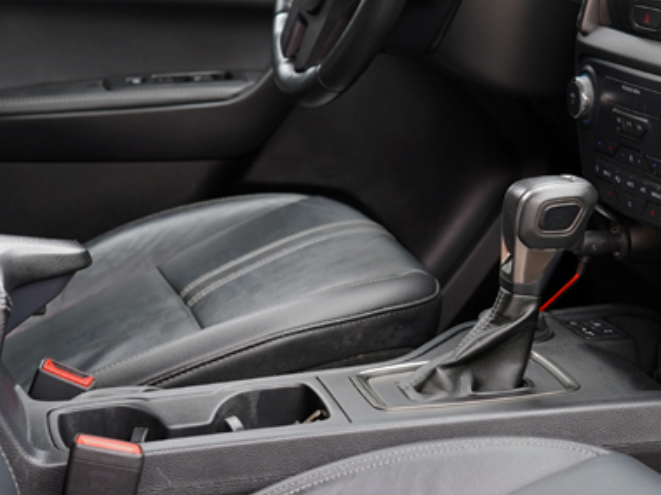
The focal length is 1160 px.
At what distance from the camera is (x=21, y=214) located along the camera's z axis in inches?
84.3

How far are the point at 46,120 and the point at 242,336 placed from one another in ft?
2.96

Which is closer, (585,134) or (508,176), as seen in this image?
(585,134)

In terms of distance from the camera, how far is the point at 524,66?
64.7 inches

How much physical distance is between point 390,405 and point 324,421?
85mm

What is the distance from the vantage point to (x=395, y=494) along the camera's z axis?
3.10 feet

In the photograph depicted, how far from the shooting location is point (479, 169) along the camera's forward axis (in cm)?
202

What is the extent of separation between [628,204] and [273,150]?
0.93 m

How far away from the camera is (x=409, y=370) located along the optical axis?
1308mm

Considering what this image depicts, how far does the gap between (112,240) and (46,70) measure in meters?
0.55

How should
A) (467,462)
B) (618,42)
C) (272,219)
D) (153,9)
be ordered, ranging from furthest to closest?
(153,9)
(272,219)
(618,42)
(467,462)

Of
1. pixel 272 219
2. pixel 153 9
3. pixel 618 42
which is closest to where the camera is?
pixel 618 42

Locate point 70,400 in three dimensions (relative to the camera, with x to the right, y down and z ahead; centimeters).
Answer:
(-27, 16, 124)

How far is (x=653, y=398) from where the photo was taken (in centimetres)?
120

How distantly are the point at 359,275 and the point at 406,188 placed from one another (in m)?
0.65

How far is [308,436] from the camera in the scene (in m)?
1.10

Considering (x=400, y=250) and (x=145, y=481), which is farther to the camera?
(x=400, y=250)

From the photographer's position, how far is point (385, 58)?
2052 mm

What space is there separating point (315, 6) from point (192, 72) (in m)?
0.63

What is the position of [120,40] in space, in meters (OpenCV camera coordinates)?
(-0.39, -0.39, 2.16)

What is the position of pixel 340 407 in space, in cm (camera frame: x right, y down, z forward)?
(1, 16, 120)

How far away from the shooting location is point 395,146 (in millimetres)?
2103

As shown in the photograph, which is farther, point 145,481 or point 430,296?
point 430,296
